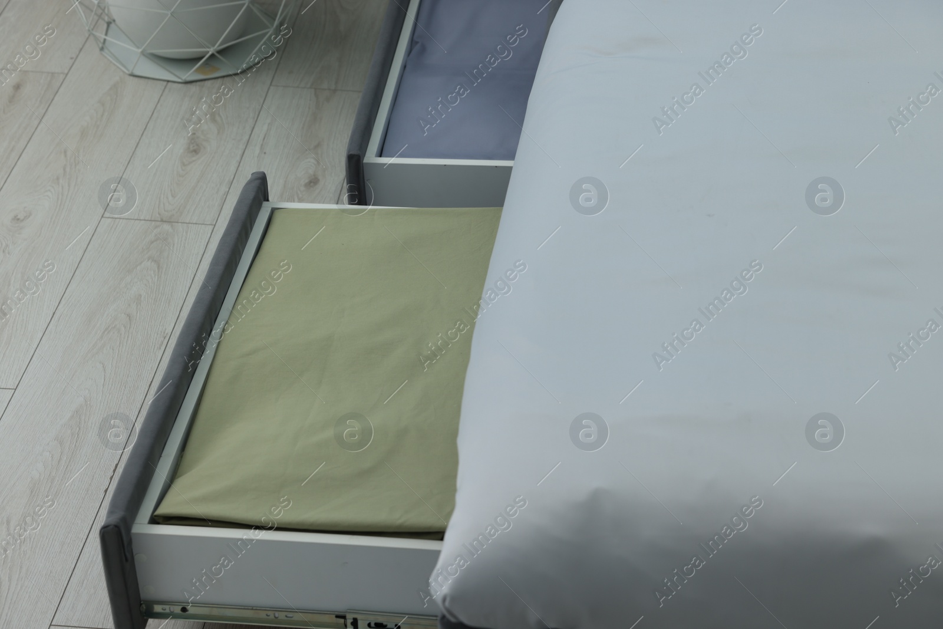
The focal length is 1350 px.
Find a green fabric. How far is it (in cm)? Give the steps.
Position in the image: (339, 369)
Opposite edges: (251, 523), (449, 208)
Apparent size = √((449 - 251)² + (523 - 208)²) = 372 px
Physical size ≈ 55.0 cm
Distance = focal length · physical size / apparent size = 1350 · 55.0 / 372 = 199.6 cm
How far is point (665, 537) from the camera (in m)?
1.663
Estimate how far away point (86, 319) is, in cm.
243.7
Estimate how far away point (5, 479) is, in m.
2.200
